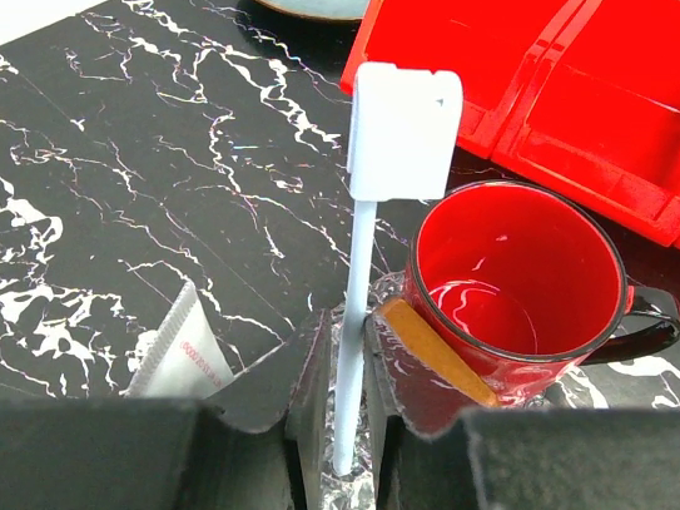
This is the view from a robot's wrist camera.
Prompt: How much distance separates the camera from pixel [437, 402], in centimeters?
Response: approx. 7.9 cm

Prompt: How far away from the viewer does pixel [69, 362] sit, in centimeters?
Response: approx. 26.4 cm

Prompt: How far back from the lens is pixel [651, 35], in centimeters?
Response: approx. 36.4 cm

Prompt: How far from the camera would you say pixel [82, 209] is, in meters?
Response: approx. 0.322 m

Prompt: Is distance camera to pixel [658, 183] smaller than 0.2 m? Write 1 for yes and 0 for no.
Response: 0

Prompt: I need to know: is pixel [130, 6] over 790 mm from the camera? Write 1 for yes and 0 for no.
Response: 0

